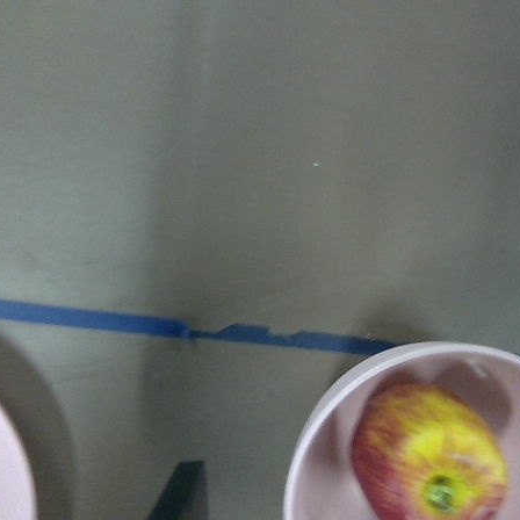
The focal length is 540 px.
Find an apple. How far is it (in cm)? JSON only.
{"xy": [428, 461], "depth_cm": 24.0}
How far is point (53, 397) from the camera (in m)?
0.281
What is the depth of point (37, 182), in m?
0.267
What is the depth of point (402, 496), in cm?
24.0
